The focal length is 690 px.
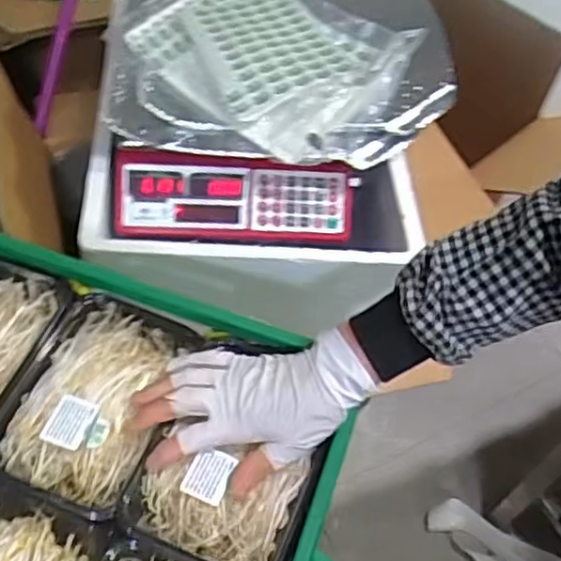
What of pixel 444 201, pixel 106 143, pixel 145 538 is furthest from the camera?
pixel 444 201

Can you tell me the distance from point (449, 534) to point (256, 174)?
1020 millimetres

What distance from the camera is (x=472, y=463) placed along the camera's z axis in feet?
5.45

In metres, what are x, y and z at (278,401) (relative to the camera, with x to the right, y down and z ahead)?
(-0.001, 0.088, 0.495)

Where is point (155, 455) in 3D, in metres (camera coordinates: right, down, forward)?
(-0.090, 0.126, 0.488)

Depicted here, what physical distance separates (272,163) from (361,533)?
38.13 inches

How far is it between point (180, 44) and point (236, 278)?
0.34 metres

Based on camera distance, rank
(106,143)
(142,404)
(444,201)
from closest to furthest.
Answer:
(142,404)
(106,143)
(444,201)

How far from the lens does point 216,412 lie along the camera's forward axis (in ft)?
1.64

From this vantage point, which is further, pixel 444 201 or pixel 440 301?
pixel 444 201

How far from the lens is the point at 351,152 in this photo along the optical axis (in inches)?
34.42

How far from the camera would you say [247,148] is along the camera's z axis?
0.88 meters

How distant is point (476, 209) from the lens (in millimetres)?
1451

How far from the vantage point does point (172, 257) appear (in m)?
0.81

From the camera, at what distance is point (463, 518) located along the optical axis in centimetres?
154.7

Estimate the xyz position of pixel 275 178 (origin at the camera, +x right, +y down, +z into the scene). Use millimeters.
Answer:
(-7, -134, 922)

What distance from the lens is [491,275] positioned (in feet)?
1.52

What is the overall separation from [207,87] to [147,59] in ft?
0.32

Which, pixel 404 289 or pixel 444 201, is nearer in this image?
pixel 404 289

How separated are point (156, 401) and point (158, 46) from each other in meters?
0.59

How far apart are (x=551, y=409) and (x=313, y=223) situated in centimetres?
117.1

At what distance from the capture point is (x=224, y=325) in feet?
1.89

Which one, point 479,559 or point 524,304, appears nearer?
point 524,304
